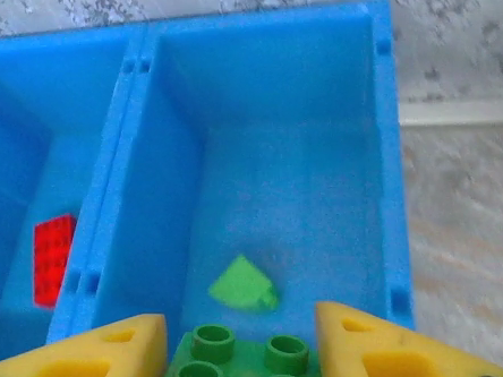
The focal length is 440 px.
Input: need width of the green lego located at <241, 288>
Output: 3.6 cm
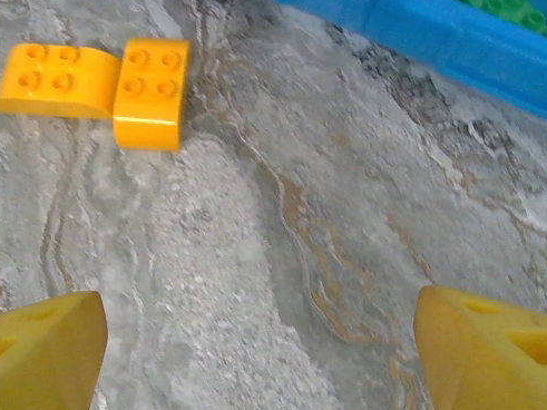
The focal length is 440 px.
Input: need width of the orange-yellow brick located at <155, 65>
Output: 3.2 cm
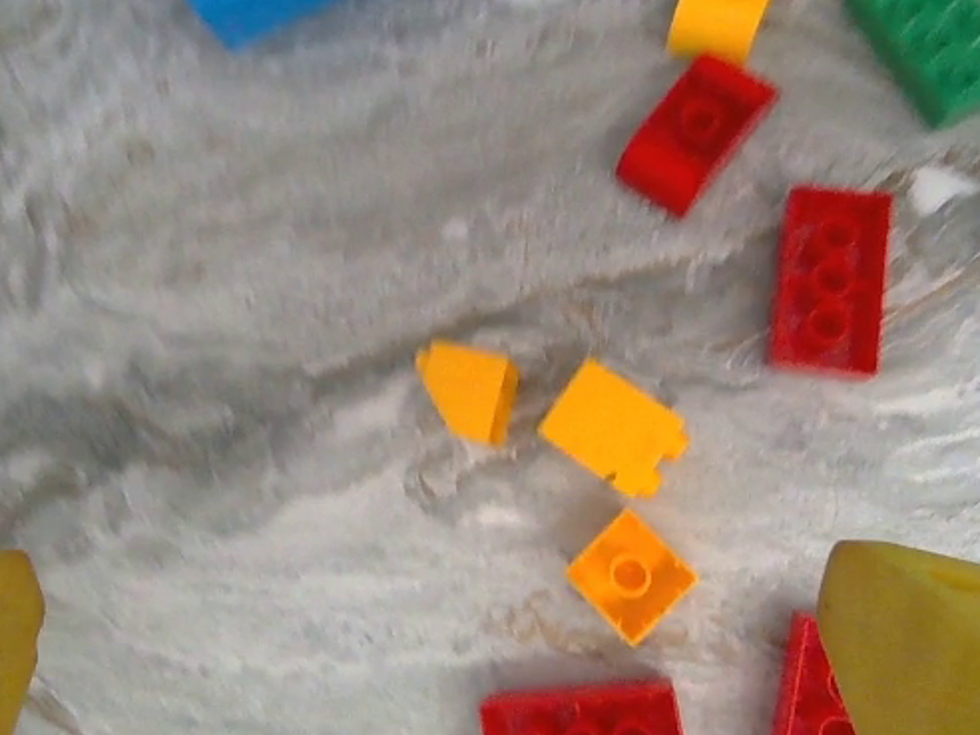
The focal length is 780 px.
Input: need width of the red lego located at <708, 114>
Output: 3.3 cm
